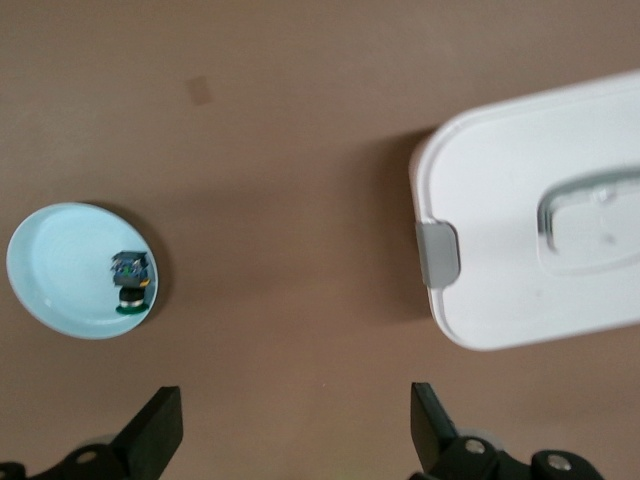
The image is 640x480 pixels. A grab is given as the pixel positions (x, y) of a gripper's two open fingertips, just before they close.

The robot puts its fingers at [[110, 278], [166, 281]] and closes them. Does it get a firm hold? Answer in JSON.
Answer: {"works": true}

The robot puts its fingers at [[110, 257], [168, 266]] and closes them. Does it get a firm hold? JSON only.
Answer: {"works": true}

